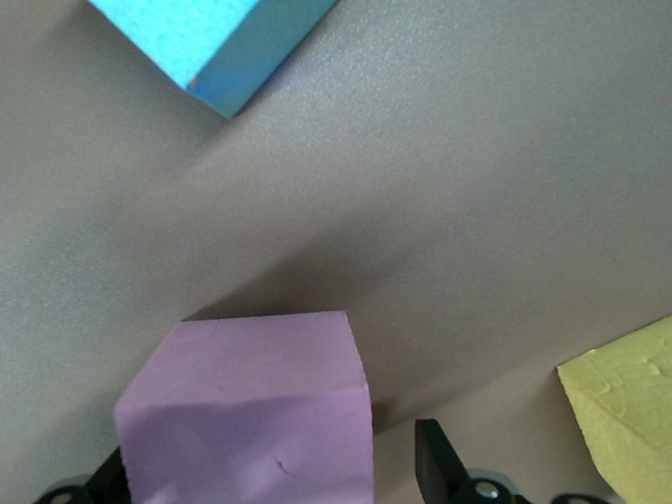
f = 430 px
<question>What lateral correction lines the TCP up with the yellow block at x=619, y=384, in centimeters? Roughly is fine.</question>
<answer>right: 12 centimetres</answer>
<question>How big a vertical shift, in the gripper frame, aims the gripper at the yellow block at x=619, y=384, in centimeters? Roughly is fine.</question>
<answer>up: 2 centimetres</answer>
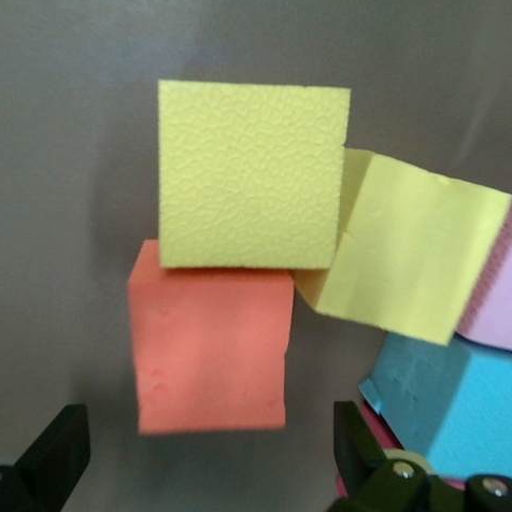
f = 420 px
<question>How big a vertical shift, in the gripper frame, aims the gripper at the orange block at x=209, y=326, in centimeters? Roughly is fine.</question>
<answer>up: 4 centimetres</answer>
